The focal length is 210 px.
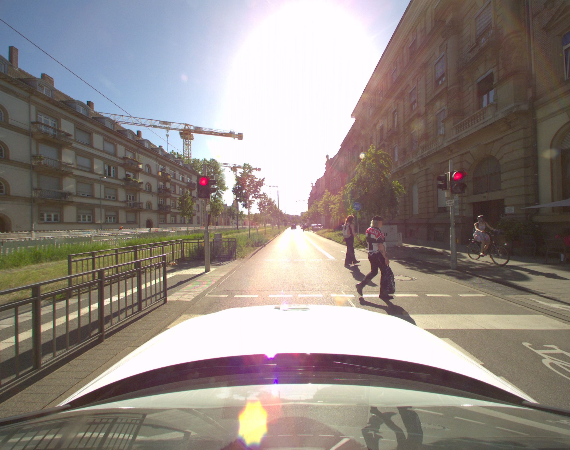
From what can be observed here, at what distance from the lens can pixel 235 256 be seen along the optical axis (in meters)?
9.77

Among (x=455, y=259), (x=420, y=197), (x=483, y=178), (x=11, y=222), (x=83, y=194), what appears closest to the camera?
(x=455, y=259)

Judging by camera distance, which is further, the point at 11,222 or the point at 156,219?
the point at 156,219

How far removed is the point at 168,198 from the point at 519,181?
48279 millimetres

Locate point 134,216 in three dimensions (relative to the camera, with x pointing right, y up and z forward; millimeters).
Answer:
(-24582, 1164, 33899)

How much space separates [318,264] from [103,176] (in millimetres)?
33575

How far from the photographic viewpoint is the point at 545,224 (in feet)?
29.3

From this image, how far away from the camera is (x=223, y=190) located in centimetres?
6548

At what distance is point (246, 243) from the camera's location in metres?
14.9

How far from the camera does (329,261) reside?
8.84 m

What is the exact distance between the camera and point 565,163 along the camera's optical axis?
839 centimetres

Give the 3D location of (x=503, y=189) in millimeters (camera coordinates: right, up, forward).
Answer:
(10608, 1665, 10527)

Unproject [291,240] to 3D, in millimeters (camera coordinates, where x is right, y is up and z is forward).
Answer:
(266, -1649, 21821)

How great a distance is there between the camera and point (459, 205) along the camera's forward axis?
43.2 feet

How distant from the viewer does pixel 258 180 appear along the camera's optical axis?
645 inches

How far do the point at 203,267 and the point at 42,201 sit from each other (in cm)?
2478

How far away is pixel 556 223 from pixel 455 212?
16.7 feet

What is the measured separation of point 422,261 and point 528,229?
4807 mm

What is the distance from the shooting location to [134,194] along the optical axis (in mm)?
33945

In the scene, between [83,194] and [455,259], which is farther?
[83,194]

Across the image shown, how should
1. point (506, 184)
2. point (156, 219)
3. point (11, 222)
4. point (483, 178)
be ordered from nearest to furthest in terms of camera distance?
point (506, 184) < point (483, 178) < point (11, 222) < point (156, 219)

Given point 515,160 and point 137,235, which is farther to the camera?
point 137,235

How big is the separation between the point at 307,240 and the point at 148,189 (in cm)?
3190
